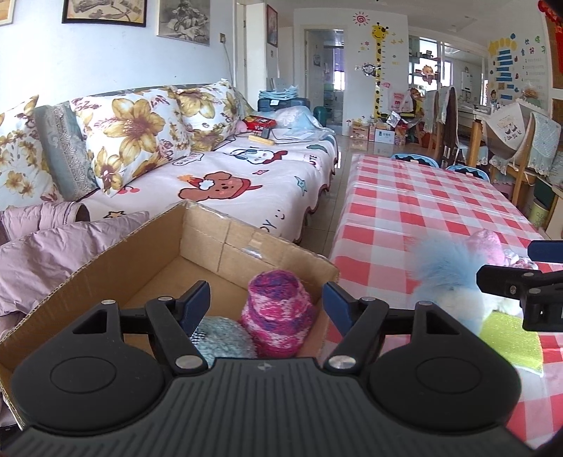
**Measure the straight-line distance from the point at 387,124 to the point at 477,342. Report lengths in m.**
The straight-line distance between the point at 387,124 and the point at 477,342 is 4.240 m.

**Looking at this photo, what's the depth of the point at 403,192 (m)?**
From the viewpoint of this photo, the point at 403,192 is 0.602 m away.

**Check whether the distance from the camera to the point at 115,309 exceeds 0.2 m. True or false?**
False

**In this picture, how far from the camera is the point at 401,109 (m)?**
From the lens, the point at 401,109 is about 3.390 m away.

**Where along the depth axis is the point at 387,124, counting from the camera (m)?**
The camera is separated from the point at 387,124 by 3.562 m.

